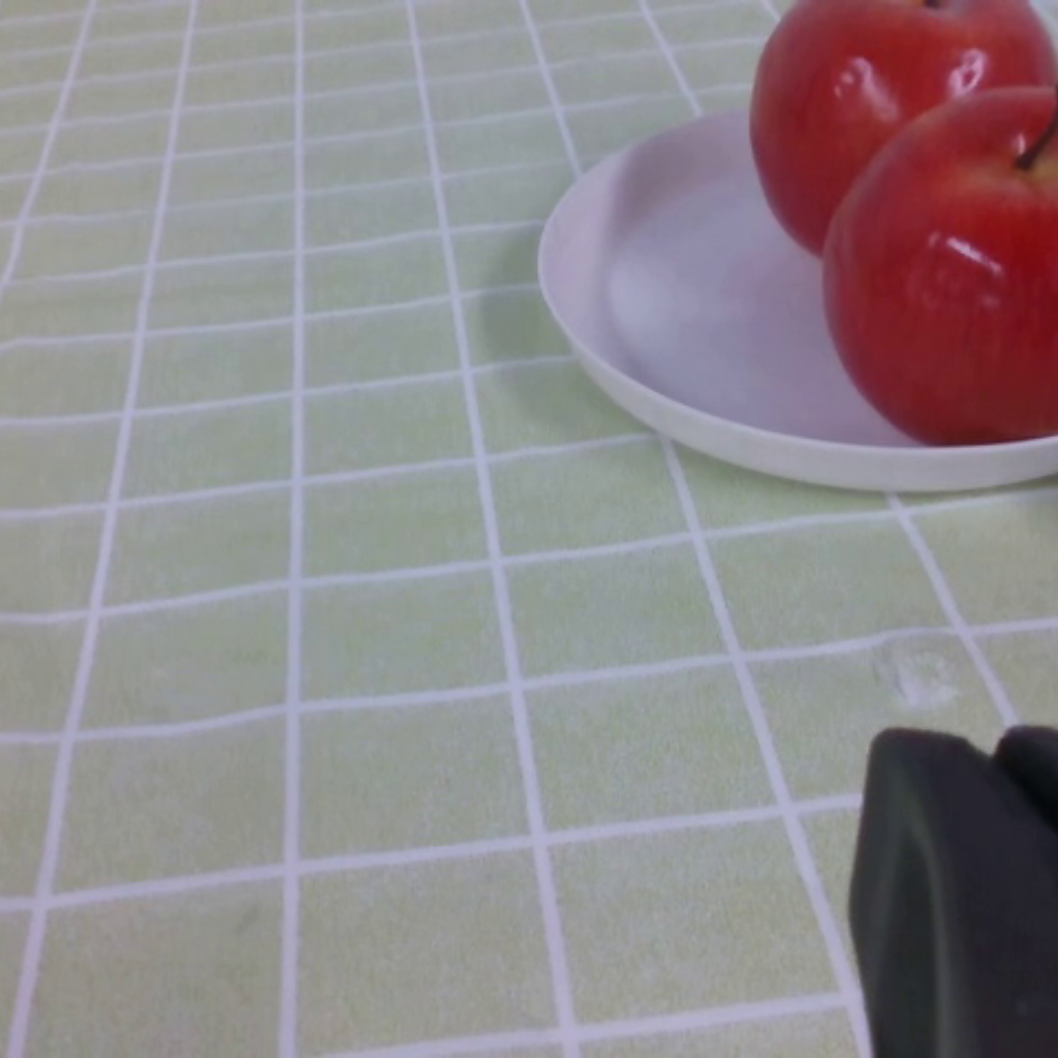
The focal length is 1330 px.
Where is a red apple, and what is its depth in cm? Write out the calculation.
Position in the image: (999, 270)
Opposite edges: (997, 91), (997, 441)
Span in the image = 441 - 91 = 350 px
Physical span: about 7.8 cm
Depth = focal length * physical span / span in the image = 1330 * 7.8 / 350 = 29.6 cm
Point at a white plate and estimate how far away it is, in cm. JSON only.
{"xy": [679, 292], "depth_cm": 39.2}
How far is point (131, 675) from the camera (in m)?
0.305
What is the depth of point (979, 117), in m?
0.295
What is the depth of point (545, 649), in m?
0.296
